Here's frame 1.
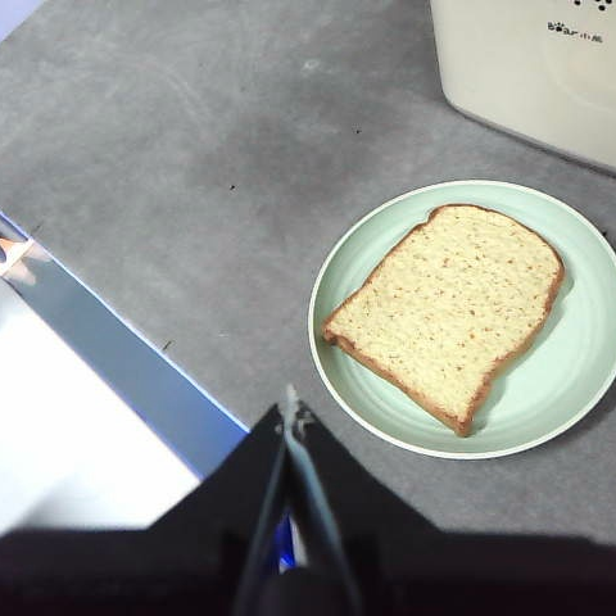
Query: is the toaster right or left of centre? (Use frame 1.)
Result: right
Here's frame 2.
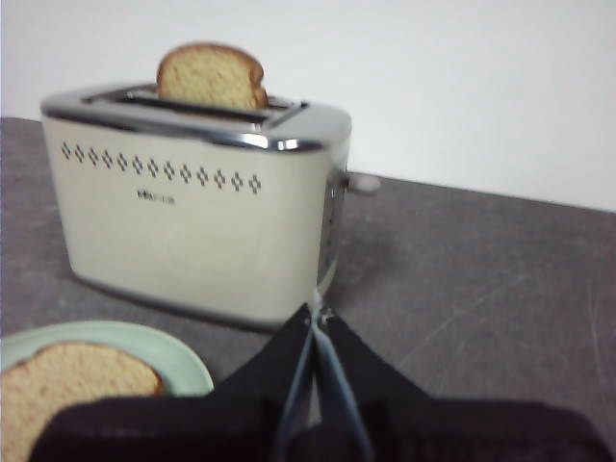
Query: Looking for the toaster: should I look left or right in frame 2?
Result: left
